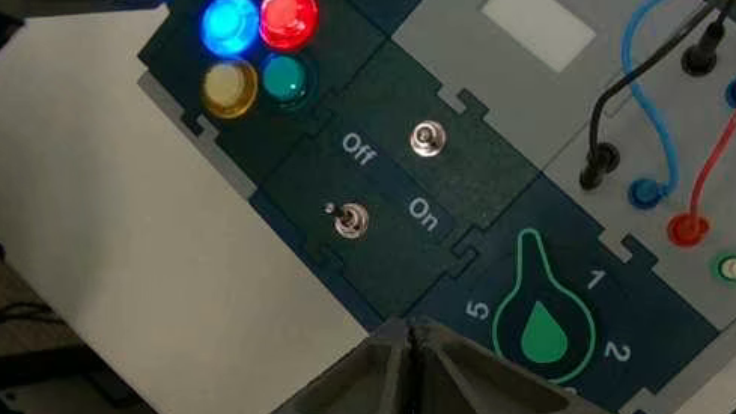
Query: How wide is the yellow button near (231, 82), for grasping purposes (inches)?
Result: 1.1
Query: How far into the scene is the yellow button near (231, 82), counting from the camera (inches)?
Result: 12.9
